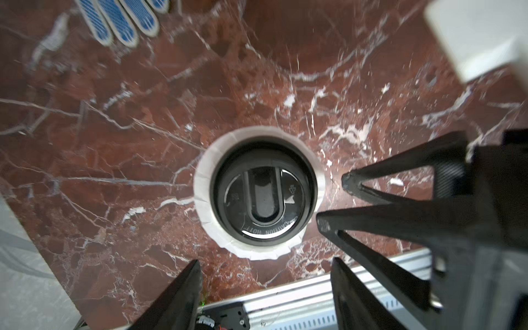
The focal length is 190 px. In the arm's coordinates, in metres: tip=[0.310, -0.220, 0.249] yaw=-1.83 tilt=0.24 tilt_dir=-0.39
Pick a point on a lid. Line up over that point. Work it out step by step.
Lid: at (261, 197)
Spot straight below the gripper: (261, 219)
Gap right in the image ≈ 0.001 m
Gap up in the image ≈ 0.017 m
Image right, in the arm's axes = (cos(yaw), sin(yaw)) = (cos(-1.83), sin(-1.83)) = (-0.256, -0.967)
Image up, in the arm's axes = (-sin(yaw), cos(yaw)) = (0.967, -0.256)
Move = gap right × image right + gap up × image up = 0.001 × (-0.256, -0.967) + 0.017 × (0.967, -0.256) = (0.016, -0.005) m
Target = tip + move = (0.310, -0.220) + (0.016, -0.005) = (0.326, -0.225) m
Length of the move = √(0.016² + (-0.005)²) = 0.017 m
Already lined up (within 0.02 m)? 0.017 < 0.02, so yes
